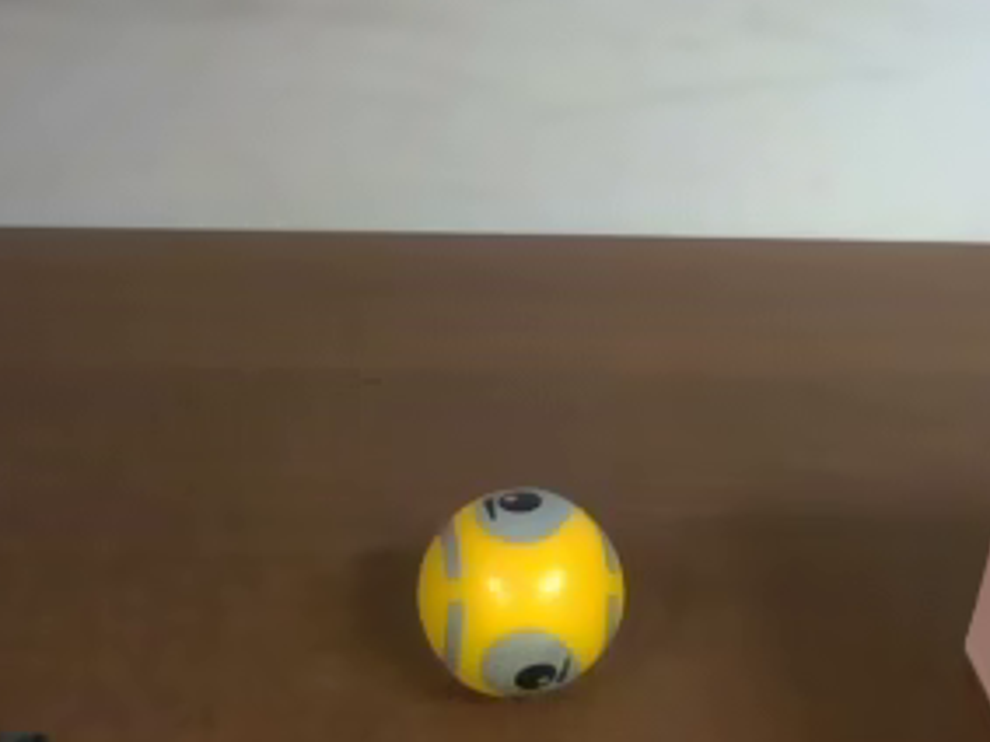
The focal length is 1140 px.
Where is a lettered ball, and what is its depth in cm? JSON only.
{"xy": [519, 596], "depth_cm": 30.5}
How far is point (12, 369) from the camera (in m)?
0.48
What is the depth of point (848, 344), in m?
0.53
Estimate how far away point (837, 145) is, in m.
0.61
